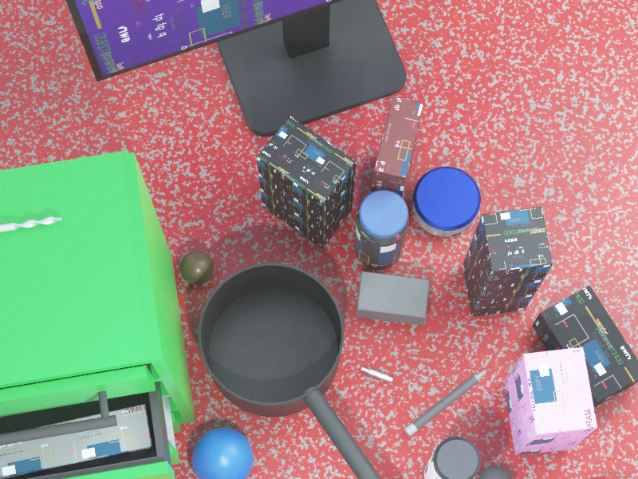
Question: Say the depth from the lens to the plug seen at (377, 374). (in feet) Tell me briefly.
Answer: Depth: 5.3 feet.

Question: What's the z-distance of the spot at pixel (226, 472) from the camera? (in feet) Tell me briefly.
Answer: 5.0 feet.

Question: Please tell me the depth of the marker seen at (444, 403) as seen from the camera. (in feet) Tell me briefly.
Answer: Somewhere near 5.2 feet.

